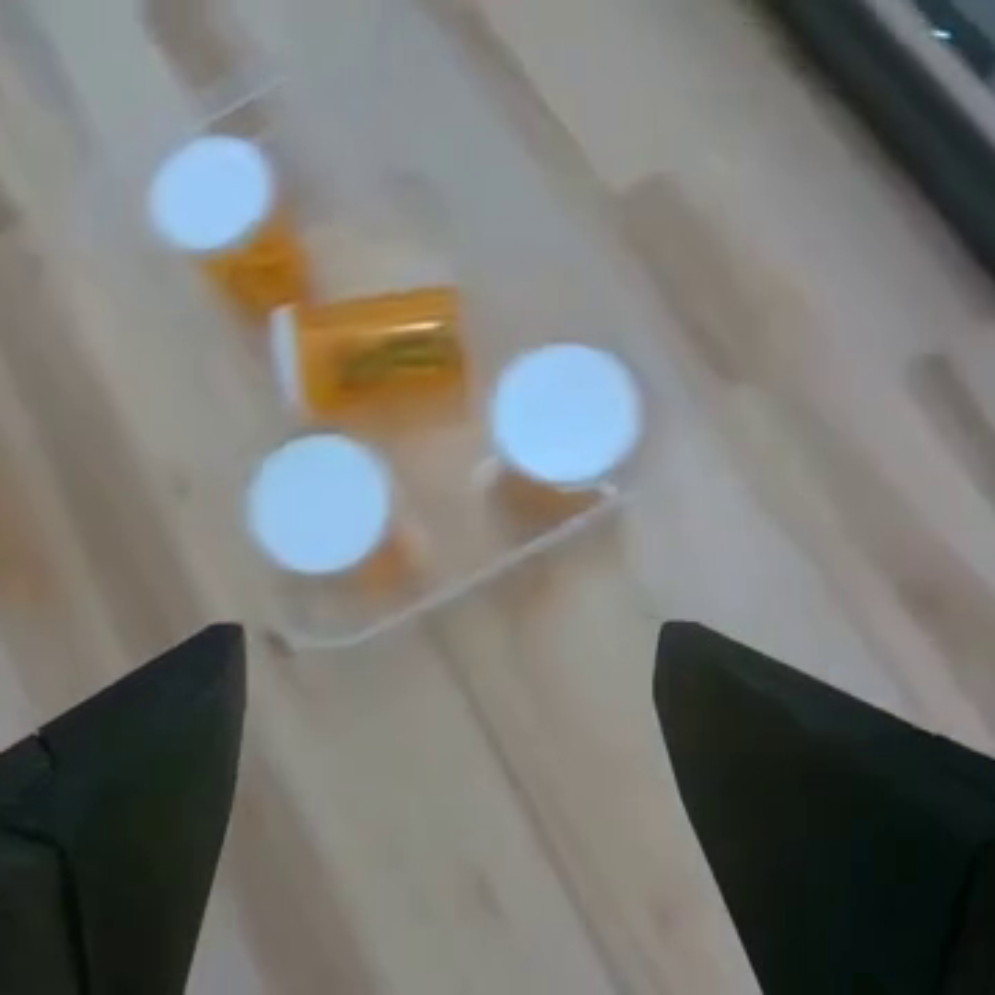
Q: Distance the end effector must still advance to draw even with the basket at (435, 565)?
A: About 22 cm along the axis.
Q: hand lined up w/ the basket at (435, 565) to within 5 cm?
A: nope
